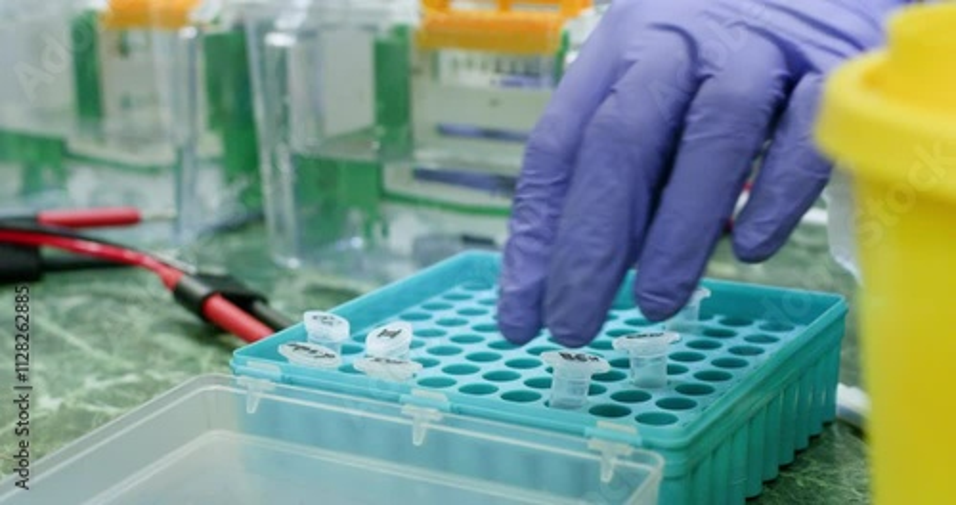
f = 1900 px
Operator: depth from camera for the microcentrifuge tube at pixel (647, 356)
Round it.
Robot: about 54 centimeters
